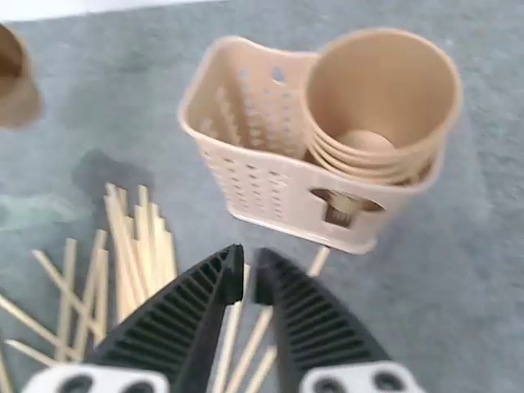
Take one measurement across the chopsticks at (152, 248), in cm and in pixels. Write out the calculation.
Real size ≈ 5.3 cm
Edges: (116, 252), (173, 246)
Size in the image = sqrt((173 - 116)^2 + (252 - 246)^2) = 57 px
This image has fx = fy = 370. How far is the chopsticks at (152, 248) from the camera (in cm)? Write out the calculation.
Depth = focal length * real size / size in the image = 370 * 5.3 / 57 = 34.4 cm
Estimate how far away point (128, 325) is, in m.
0.089
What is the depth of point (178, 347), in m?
0.085
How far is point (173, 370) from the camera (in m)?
0.079
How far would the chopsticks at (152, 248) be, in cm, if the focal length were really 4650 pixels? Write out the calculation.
Depth = focal length * real size / size in the image = 4650 * 5.3 / 57 = 432.4 cm
